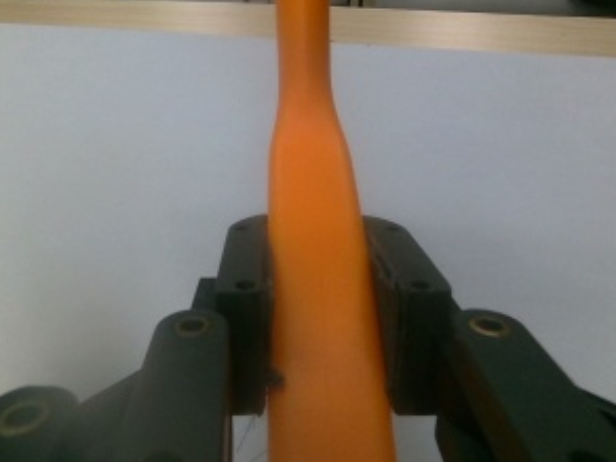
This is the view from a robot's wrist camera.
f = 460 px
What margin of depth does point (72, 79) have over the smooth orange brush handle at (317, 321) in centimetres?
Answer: 22.8 centimeters
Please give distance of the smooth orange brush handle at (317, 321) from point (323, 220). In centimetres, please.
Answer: 2.5 centimeters
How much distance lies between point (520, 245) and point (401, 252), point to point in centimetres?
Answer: 14.0 centimeters
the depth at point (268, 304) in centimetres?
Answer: 8.5 centimeters
